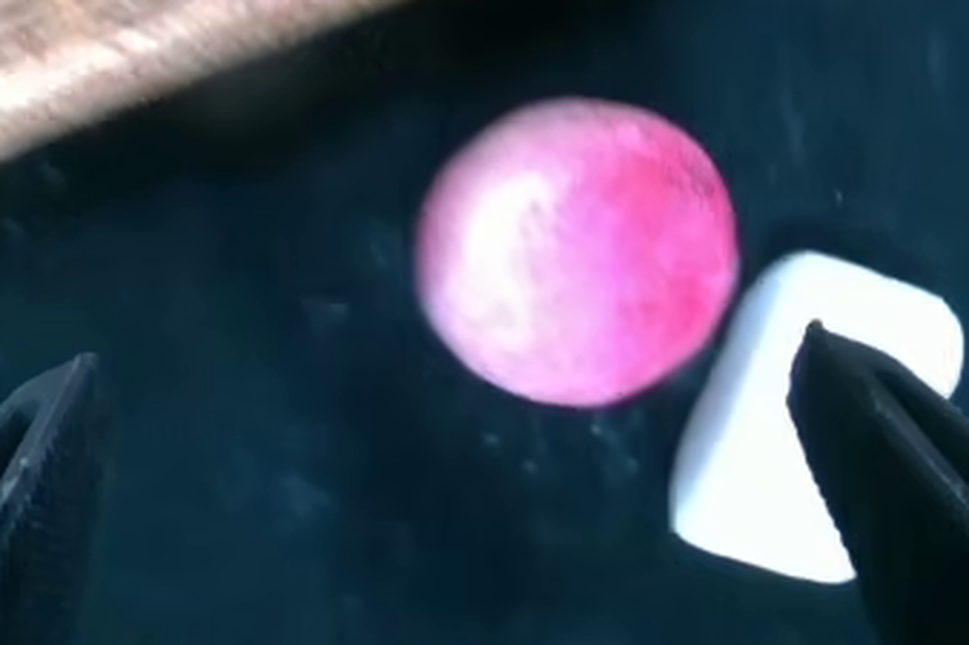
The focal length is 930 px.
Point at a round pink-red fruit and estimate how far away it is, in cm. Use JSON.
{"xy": [574, 222], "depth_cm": 18.2}
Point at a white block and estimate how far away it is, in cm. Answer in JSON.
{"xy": [752, 517], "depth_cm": 25.3}
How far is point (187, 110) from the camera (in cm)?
22.9
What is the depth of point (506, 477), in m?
0.263
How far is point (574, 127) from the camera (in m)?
0.193
